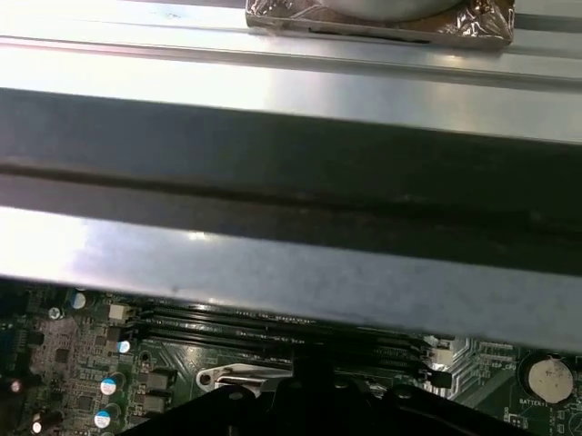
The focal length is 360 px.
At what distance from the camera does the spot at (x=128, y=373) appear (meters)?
0.181
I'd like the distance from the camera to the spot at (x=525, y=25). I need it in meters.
0.223
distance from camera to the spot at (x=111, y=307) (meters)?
0.169
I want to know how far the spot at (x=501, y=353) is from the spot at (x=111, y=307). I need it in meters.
0.189
